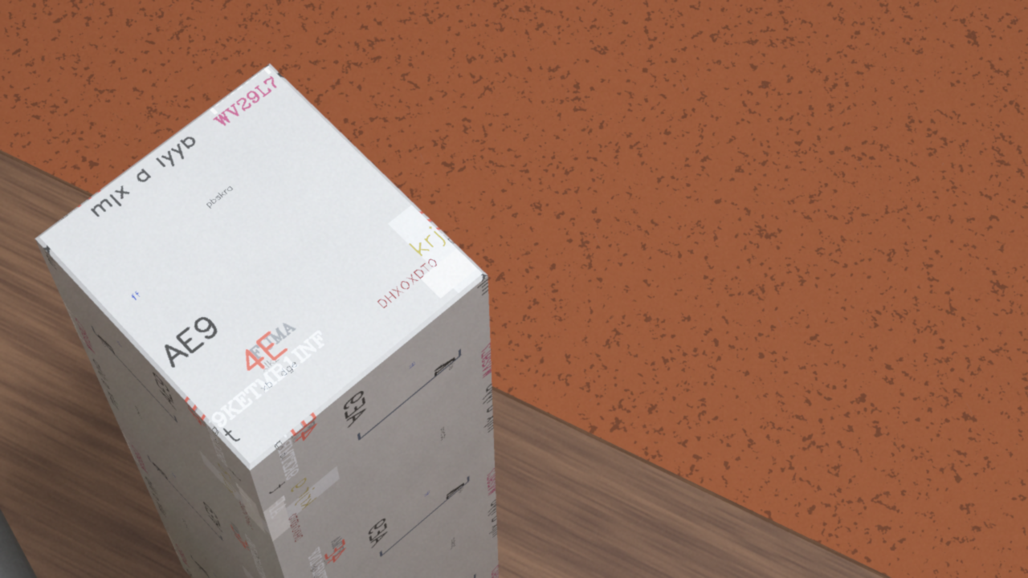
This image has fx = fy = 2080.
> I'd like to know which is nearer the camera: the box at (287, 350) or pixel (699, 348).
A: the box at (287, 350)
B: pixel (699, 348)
A
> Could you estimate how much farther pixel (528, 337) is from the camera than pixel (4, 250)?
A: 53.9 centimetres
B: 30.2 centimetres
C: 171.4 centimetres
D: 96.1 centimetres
D
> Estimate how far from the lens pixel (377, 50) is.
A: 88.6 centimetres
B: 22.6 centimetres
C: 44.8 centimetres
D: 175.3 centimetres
D
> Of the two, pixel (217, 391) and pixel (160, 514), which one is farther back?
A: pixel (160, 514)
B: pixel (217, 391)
A
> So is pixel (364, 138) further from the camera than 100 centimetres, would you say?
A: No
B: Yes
B
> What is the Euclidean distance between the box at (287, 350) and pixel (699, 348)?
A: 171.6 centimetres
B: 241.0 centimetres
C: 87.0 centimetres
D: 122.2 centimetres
D
